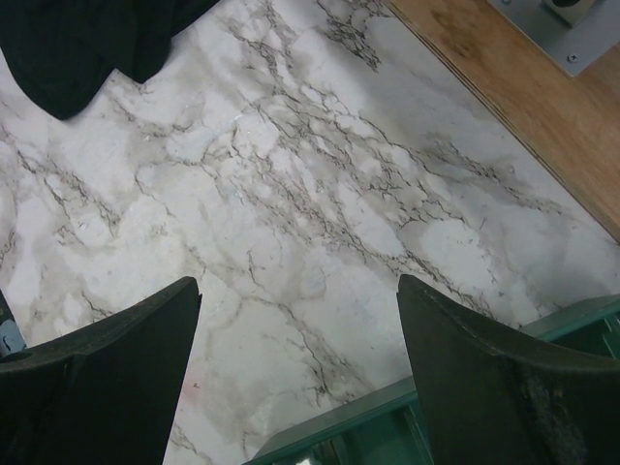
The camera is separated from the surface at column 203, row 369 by 11.7 inches.
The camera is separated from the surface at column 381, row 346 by 11.4 inches.
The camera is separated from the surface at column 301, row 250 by 12.1 inches.
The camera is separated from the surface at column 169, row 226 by 12.7 inches.
